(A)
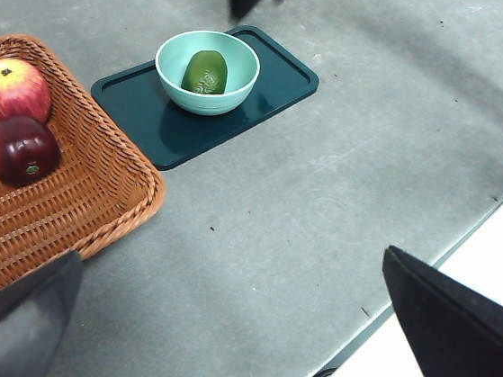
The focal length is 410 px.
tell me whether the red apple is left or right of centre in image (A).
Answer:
left
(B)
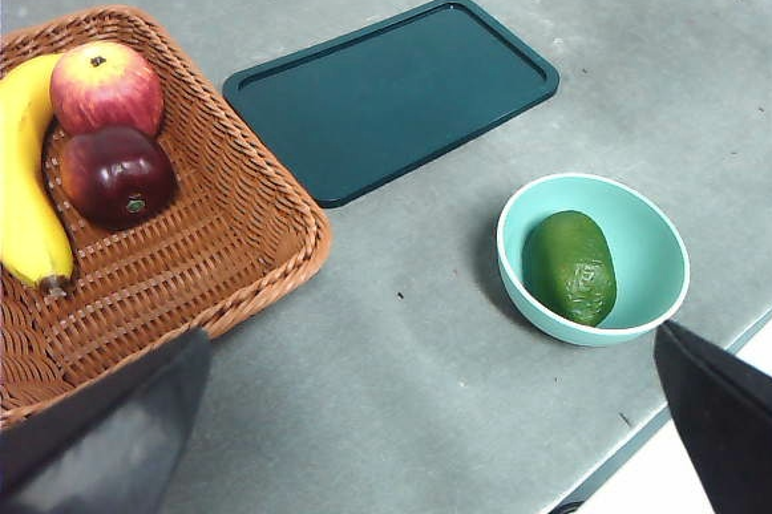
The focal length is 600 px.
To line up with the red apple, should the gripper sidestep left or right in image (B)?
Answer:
left
